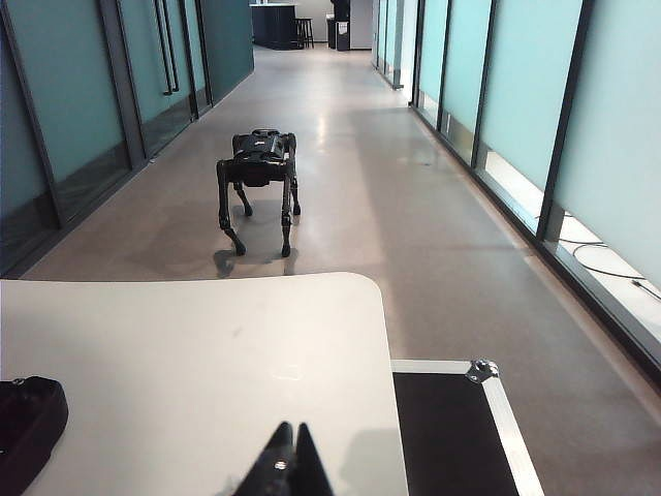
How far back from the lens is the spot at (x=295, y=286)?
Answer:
That's 0.58 meters.
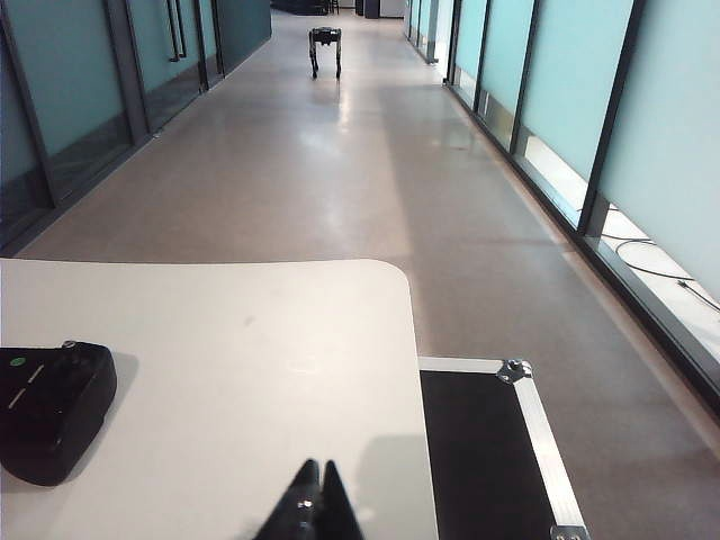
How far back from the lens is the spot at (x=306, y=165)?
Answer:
That's 3.02 meters.
